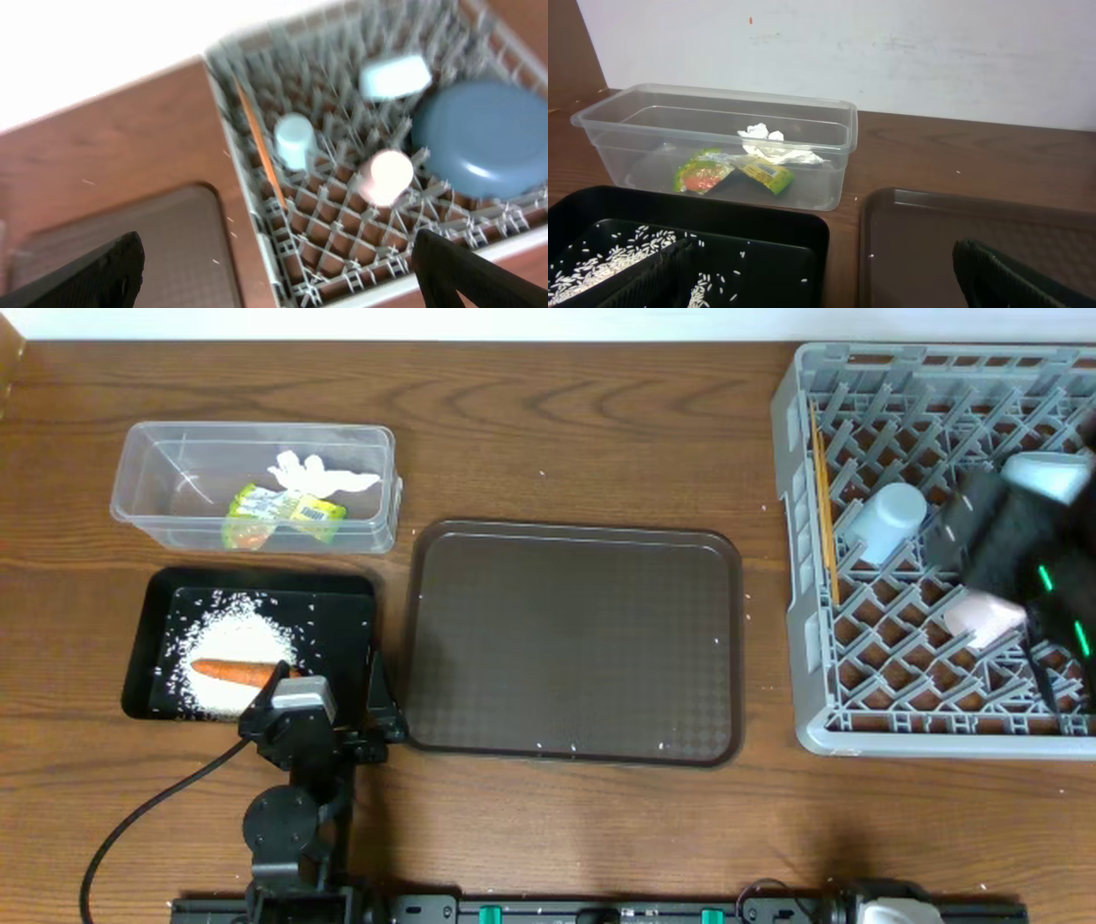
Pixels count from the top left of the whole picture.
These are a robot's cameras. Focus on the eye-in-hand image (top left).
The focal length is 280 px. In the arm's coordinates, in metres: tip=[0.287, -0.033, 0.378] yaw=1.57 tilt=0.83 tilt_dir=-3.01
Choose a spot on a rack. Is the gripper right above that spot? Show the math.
Rack: pixel (256, 222)
Spot straight below the gripper: (304, 265)
Gap right in the picture ≈ -0.063 m
Gap up in the picture ≈ 0.056 m
Picture right, in the arm's axes = (cos(yaw), sin(yaw)) = (cos(1.57), sin(1.57)) = (0.001, 1.000)
Picture up, in the arm's axes = (-sin(yaw), cos(yaw)) = (-1.000, 0.001)
Move = gap right × picture right + gap up × picture up = -0.063 × (0.001, 1.000) + 0.056 × (-1.000, 0.001) = (-0.056, -0.063) m
New position = tip + move = (0.287, -0.033) + (-0.056, -0.063) = (0.231, -0.096) m
Distance to move = √((-0.056)² + (-0.063)²) = 0.084 m
Lined up (within 0.02 m)? 0.084 ≥ 0.02, so no
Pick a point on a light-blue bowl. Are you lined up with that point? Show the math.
Light-blue bowl: pixel (484, 137)
Spot straight below the gripper: (304, 265)
Gap right in the picture ≈ 0.261 m
Gap up in the picture ≈ 0.169 m
Picture right, in the arm's axes = (cos(yaw), sin(yaw)) = (cos(1.57), sin(1.57)) = (0.001, 1.000)
Picture up, in the arm's axes = (-sin(yaw), cos(yaw)) = (-1.000, 0.001)
Move = gap right × picture right + gap up × picture up = 0.261 × (0.001, 1.000) + 0.169 × (-1.000, 0.001) = (-0.169, 0.261) m
New position = tip + move = (0.287, -0.033) + (-0.169, 0.261) = (0.118, 0.228) m
Distance to move = √((-0.169)² + 0.261²) = 0.311 m
Lined up (within 0.02 m)? 0.311 ≥ 0.02, so no
